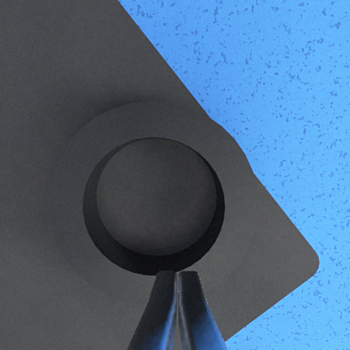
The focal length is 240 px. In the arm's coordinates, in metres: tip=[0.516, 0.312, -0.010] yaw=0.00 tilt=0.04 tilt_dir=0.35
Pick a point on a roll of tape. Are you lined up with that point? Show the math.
Roll of tape: at (87, 225)
Going straight down, the gripper lands at: (175, 244)
Offset right in the image ≈ -0.049 m
Offset up in the image ≈ 0.020 m
Image right, in the arm's axes = (cos(yaw), sin(yaw)) = (cos(0.00), sin(0.00)) = (1.000, 0.000)
Image up, in the arm's axes = (-sin(yaw), cos(yaw)) = (0.000, 1.000)
Move = offset right * image right + offset up * image up = -0.049 * (1.000, 0.000) + 0.020 * (0.000, 1.000) = (-0.049, 0.020) m
New position = tip + move = (0.516, 0.312) + (-0.049, 0.020) = (0.467, 0.332) m
Distance to move = sqrt((-0.049)^2 + 0.020^2) = 0.053 m
Lined up (within 0.02 m)? 0.053 >= 0.02, so no
